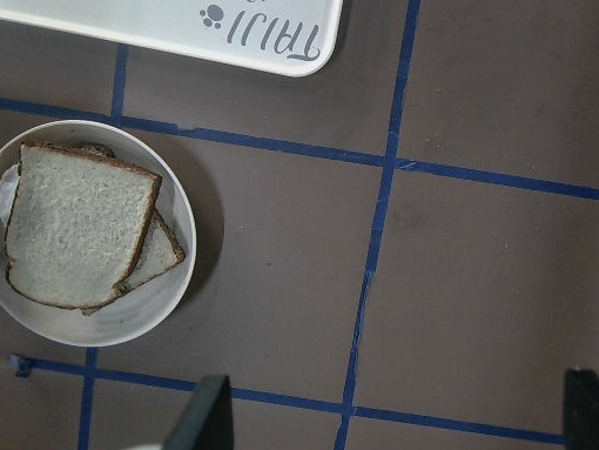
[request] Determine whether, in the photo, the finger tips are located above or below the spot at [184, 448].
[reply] Above
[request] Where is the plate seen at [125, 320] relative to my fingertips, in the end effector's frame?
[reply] 22.3 centimetres to the left, 9.4 centimetres down and 33.2 centimetres forward
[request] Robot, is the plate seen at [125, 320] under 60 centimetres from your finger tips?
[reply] Yes
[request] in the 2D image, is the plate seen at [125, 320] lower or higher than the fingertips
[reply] Higher
